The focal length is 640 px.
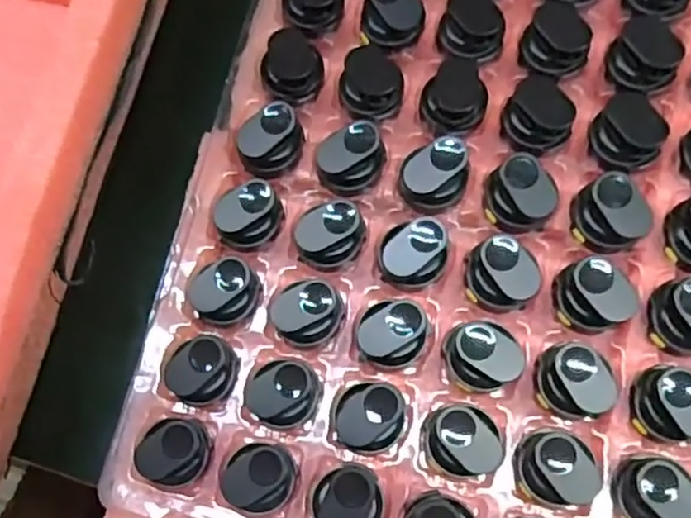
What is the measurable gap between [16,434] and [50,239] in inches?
4.46

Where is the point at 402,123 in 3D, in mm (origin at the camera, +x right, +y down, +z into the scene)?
(23, -58, 304)

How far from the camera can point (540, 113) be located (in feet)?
0.967

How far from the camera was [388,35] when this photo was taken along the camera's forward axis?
12.48 inches

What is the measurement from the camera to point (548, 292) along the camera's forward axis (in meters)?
0.277

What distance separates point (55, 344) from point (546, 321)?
0.227 meters

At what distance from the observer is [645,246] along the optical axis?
29.1 centimetres

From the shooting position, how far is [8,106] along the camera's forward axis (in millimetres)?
245

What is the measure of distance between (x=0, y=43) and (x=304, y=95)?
0.130m

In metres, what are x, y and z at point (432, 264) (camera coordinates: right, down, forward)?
(0.036, 0.004, 0.282)

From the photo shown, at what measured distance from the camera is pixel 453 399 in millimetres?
262

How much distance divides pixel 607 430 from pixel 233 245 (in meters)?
0.173

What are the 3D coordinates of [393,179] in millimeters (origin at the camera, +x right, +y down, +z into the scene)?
(19, -33, 297)

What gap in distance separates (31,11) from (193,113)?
0.092 metres

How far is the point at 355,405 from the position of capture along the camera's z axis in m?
0.252

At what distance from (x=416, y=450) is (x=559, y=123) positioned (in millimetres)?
151

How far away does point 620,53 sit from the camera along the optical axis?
12.23 inches

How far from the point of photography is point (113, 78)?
254mm
